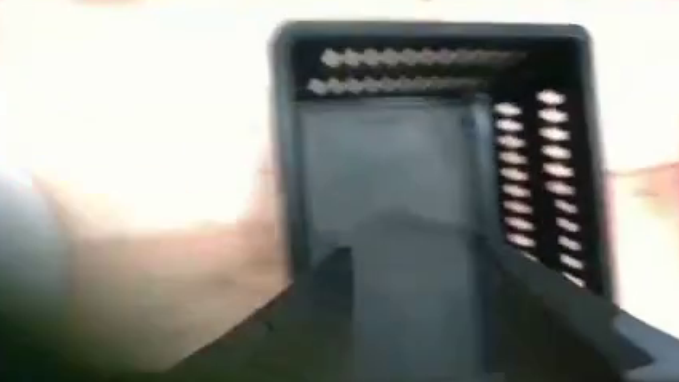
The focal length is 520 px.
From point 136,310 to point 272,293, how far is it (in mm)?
51

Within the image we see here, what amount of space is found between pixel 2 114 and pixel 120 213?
0.175 ft

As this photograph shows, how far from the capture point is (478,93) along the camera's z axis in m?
0.221

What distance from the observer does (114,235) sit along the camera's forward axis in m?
0.199

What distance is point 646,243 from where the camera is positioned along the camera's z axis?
0.257m

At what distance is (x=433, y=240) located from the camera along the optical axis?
0.222 metres

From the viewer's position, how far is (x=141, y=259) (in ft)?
0.658

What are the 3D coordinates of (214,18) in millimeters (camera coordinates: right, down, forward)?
(-49, -69, 207)

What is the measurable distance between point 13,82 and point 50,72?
1.2 centimetres

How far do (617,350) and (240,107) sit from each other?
17.3cm

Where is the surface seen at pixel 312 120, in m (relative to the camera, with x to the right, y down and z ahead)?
(-0.011, -0.029, 0.210)

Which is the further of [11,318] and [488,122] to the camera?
[488,122]

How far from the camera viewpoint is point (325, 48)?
16.6 cm

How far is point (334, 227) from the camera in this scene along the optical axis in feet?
0.695

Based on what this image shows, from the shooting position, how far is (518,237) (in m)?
0.213

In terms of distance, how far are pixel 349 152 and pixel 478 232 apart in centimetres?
6.8

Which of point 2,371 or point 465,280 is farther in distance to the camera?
point 465,280

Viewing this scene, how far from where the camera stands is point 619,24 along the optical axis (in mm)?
254

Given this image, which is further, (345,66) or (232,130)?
(232,130)

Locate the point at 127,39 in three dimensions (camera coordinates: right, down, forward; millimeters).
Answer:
(-81, -58, 200)

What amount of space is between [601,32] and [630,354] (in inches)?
9.31
